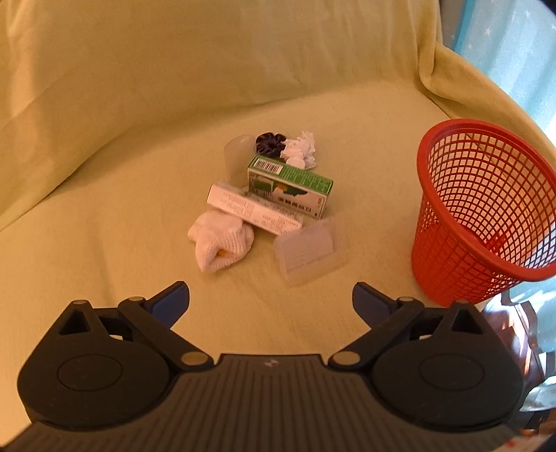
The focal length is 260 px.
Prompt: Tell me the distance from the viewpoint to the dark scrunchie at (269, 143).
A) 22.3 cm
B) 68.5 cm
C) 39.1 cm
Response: C)

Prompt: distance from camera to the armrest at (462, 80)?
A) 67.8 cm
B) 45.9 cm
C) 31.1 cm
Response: B)

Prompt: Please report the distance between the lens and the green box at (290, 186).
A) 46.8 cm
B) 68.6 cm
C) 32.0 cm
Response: C)

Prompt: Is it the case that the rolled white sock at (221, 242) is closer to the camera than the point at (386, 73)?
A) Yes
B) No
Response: A)

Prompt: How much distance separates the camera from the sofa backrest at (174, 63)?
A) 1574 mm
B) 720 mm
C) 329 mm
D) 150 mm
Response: C)

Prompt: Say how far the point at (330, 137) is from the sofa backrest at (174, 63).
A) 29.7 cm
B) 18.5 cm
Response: A)

